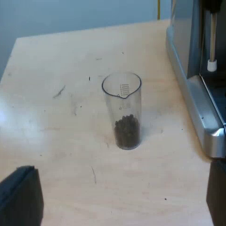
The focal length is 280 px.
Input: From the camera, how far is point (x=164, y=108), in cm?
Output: Close to 48.5 cm.
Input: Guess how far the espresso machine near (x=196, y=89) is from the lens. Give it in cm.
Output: It's 43.2 cm away.
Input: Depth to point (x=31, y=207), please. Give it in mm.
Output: Roughly 108 mm from the viewpoint.
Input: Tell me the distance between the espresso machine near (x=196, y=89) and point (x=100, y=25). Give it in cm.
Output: They're about 81.2 cm apart.
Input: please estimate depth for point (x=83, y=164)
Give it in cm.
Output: It's roughly 42.1 cm from the lens.
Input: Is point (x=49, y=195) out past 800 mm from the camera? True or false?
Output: False
